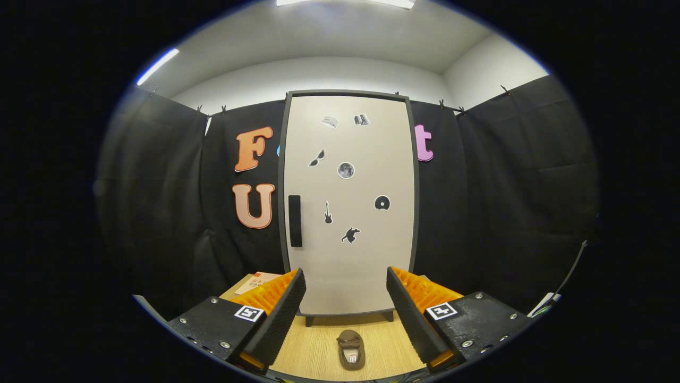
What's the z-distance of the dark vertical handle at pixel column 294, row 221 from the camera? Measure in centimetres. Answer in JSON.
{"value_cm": 40.4}
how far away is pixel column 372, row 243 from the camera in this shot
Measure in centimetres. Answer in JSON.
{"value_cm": 43.4}
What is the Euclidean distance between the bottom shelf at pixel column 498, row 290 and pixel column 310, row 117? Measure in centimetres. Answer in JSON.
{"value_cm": null}
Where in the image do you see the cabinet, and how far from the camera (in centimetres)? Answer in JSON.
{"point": [347, 205], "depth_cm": 42.5}
